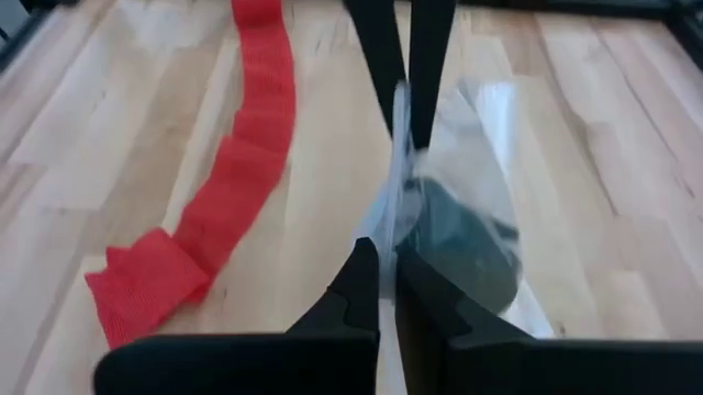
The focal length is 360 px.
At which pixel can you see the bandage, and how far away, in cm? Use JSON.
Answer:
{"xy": [237, 165], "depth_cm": 27.6}

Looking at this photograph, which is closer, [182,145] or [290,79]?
[182,145]

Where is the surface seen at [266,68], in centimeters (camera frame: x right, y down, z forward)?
(-8.6, -12.8, 34.6)

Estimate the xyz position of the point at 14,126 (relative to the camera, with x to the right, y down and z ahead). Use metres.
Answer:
(-0.282, -0.060, 0.292)

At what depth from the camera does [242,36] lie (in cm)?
37.2

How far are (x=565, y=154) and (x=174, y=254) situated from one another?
32.8 centimetres

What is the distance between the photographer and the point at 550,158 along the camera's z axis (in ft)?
1.037

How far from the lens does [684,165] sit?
1.057 ft

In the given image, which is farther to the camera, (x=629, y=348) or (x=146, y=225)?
(x=146, y=225)

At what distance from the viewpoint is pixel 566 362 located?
0.035 metres

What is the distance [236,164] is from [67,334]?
151mm

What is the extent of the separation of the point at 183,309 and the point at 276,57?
252 mm

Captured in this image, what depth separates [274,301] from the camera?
0.233 meters

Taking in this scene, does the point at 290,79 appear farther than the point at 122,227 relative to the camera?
Yes

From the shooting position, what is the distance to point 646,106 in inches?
14.24

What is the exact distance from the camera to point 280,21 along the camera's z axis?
388 mm

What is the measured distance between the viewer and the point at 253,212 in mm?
265

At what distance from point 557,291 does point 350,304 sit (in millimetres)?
237
